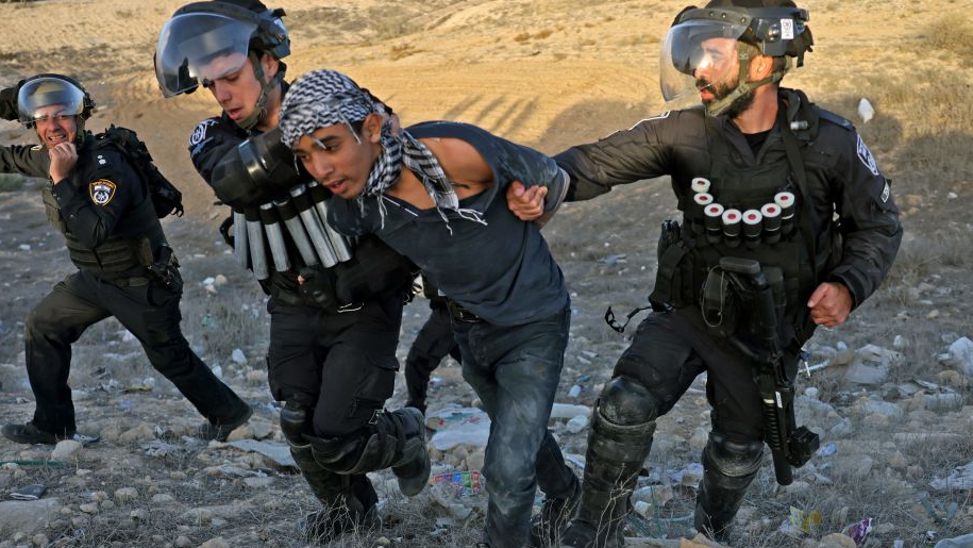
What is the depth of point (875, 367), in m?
6.023
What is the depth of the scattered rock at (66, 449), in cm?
458.6
